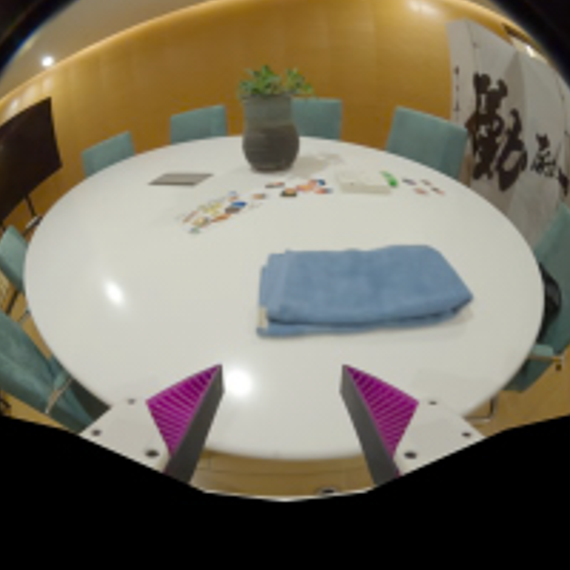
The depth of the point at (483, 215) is 0.583m.
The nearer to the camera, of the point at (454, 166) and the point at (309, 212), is the point at (309, 212).
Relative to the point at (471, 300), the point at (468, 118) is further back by 0.584m.
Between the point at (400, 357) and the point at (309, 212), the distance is 0.412m.
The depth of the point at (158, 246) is 0.536m.
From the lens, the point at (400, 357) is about 0.309m away.
